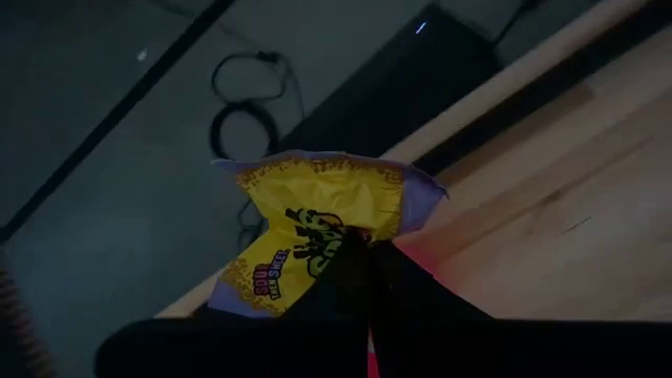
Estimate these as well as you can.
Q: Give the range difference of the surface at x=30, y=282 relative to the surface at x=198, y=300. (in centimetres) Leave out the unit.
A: 147.3
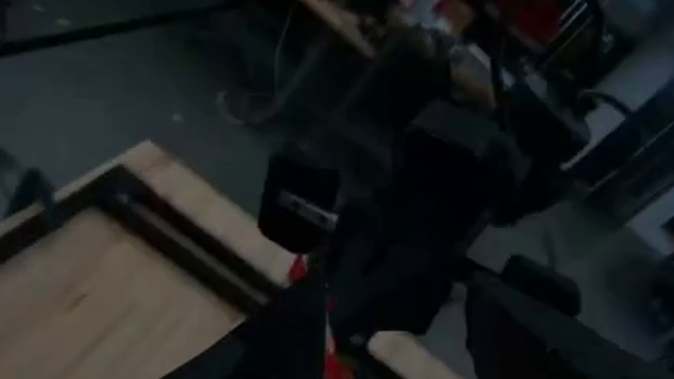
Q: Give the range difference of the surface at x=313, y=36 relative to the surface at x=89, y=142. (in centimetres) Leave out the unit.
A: 111.8
